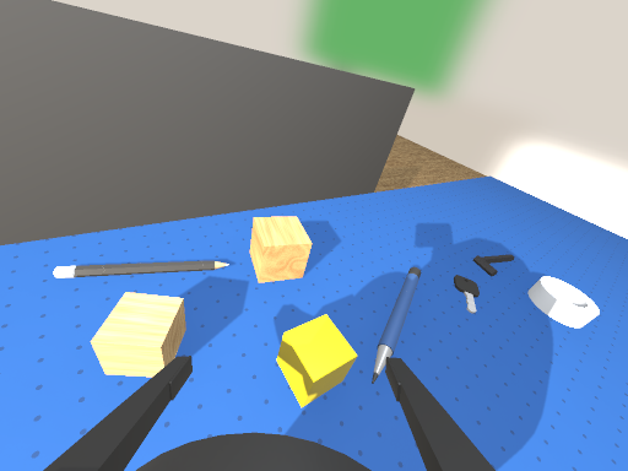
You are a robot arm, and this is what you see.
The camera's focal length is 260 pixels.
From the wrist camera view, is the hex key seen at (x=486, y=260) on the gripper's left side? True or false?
false
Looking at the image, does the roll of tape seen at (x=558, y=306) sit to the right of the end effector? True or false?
true
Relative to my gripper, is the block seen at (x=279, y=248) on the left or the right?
Left, I think.
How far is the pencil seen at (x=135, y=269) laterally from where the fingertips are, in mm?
Just about 116 millimeters left.
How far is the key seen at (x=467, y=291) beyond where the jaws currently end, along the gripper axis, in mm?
Estimated 146 millimeters.
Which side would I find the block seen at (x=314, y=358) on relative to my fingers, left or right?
My answer: right.
